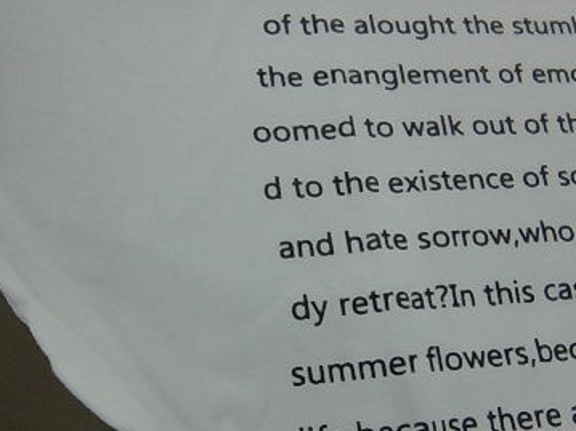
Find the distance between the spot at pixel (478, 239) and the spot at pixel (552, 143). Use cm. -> 5.5
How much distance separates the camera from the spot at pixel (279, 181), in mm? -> 274
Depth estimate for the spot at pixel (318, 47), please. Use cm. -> 29.7
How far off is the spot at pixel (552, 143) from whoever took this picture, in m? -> 0.307
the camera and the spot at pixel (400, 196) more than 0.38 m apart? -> nope
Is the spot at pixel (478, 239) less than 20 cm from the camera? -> nope
